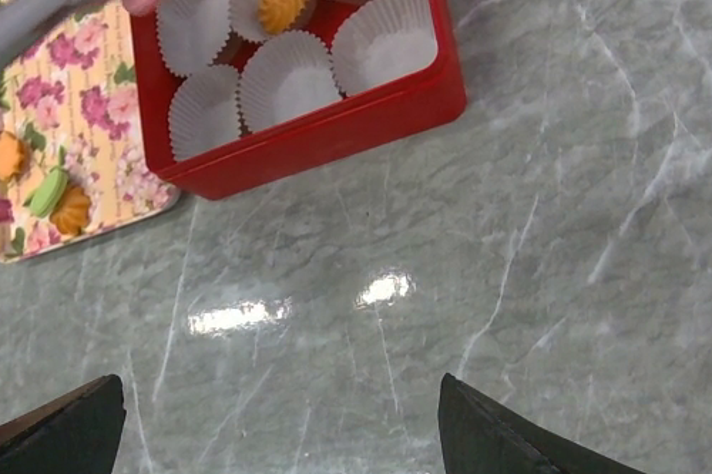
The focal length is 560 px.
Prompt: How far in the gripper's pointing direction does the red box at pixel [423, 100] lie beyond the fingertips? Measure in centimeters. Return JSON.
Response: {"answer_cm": 21.6}

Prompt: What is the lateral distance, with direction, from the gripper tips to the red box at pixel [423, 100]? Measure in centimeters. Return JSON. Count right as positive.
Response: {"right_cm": 7.4}

